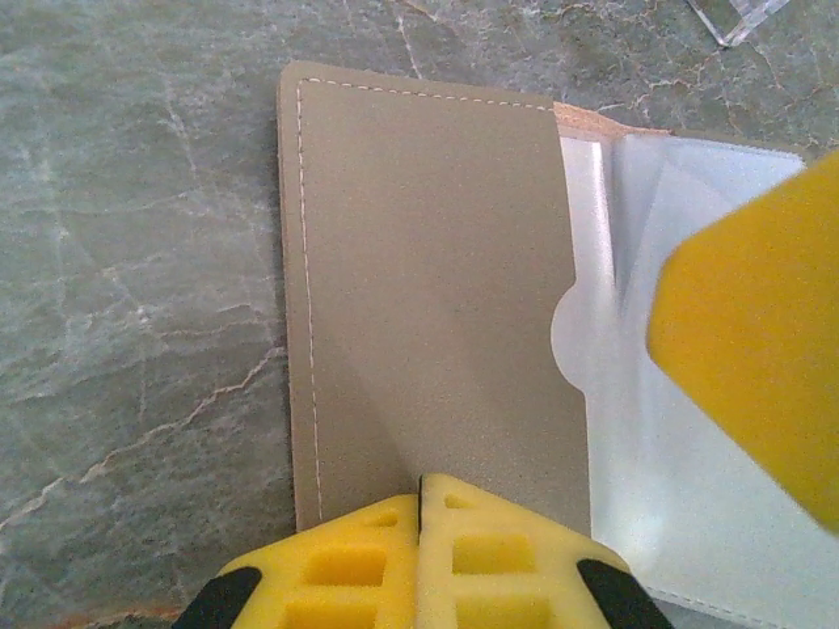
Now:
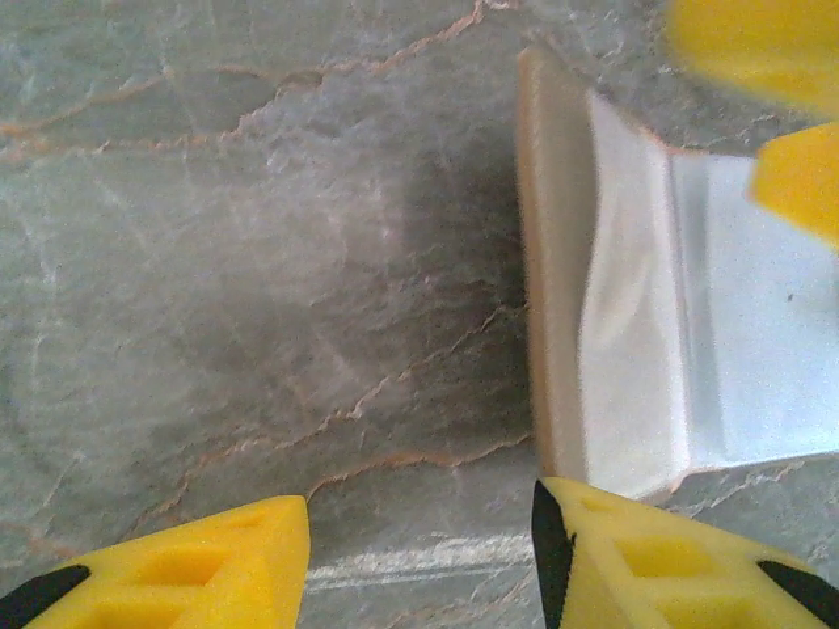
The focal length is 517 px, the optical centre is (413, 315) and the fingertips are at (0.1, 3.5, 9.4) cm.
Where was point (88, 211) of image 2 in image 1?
out of view
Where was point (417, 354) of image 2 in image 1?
[119, 436]
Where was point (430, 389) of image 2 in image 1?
[146, 492]
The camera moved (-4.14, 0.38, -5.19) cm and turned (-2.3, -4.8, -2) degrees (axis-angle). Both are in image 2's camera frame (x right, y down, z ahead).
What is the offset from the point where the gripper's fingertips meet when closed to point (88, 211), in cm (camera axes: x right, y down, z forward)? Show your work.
Same point in image 1: out of view, so can't triangulate
Depth ≈ 11.6 cm
Right of the camera = (x − centre x) × depth / focal length = (88 − 413) × 11.6 / 517 = -7.3 cm
Down from the camera = (y − centre y) × depth / focal length = (211 − 315) × 11.6 / 517 = -2.3 cm
Offset = (right, down, depth) − fingertips = (-7.3, -2.3, 11.6) − (0.1, 3.5, 9.4) = (-7.4, -5.8, 2.2) cm
Between the fingers? no
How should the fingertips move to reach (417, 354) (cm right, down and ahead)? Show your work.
Same point in image 1: (119, 436)
Lens distortion: small
With the camera's turn undone = (119, 436) rotated by (2.3, 4.8, 2) degrees = (172, 401)
Shift in x = 172 − 417 = -245 px
Pixels from centre = 172 − 413 = -241 px
Depth = (focal length × move right − pixels from centre × move ahead) / shift = (517 × (-4.14) − (-241) × (-5.19)) / (-245) = (-2140.38 − 1250.79) / (-245) = -3391.17 / (-245) = 13.8 cm
Right of the camera = (x − centre x) × depth / focal length = (417 − 413) × 13.8 / 517 = 0.1 cm
Down from the camera = (y − centre y) × depth / focal length = (354 − 315) × 13.8 / 517 = 1.0 cm
Offset = (right, down, depth) − fingertips = (0.1, 1.0, 13.8) − (0.1, 3.5, 9.4) = (0.0, -2.5, 4.4) cm
Between the fingers? no
